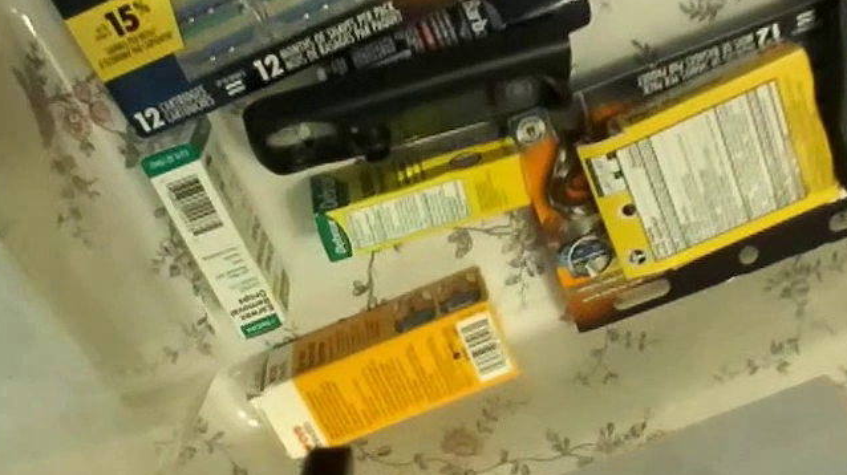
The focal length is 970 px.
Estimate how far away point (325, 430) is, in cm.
52.9
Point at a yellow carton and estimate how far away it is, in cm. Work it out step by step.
Location: (712, 166)
Opposite edges: (600, 214), (819, 119)
Apparent size = sqrt((819 - 600)^2 + (214 - 119)^2) = 239 px
Physical size: about 11.1 cm
Distance = focal length * physical size / apparent size = 970 * 11.1 / 239 = 45.1 cm
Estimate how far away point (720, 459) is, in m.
0.451
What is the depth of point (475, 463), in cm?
60.2
